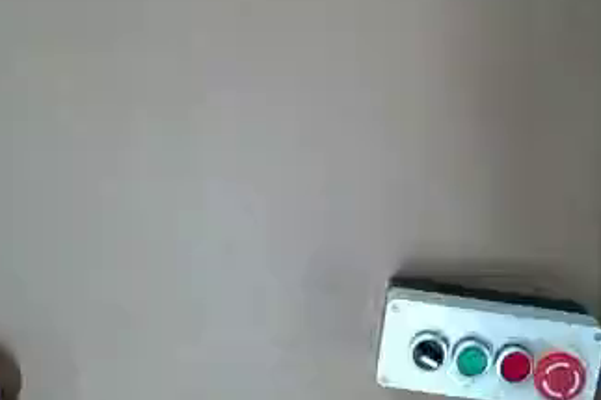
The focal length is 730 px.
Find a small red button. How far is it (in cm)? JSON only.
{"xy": [560, 374], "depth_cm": 53.7}
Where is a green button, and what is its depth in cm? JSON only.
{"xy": [473, 358], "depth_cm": 54.4}
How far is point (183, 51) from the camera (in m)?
0.59
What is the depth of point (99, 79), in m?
0.59
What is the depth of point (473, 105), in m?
0.59
